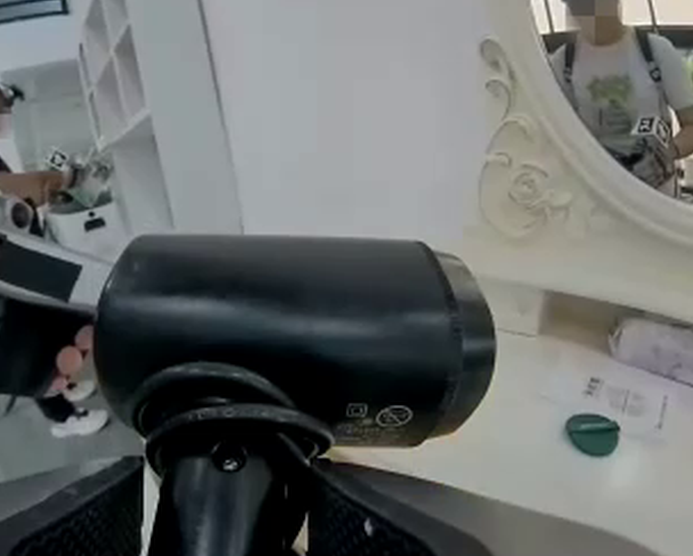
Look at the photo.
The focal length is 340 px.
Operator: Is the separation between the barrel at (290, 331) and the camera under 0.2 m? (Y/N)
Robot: Y
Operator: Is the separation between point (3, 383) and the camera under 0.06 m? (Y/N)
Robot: N
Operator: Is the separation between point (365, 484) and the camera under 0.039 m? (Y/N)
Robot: N
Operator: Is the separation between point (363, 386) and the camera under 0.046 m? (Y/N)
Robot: N
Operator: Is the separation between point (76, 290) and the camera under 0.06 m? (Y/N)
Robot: N
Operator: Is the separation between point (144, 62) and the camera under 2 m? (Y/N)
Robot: Y
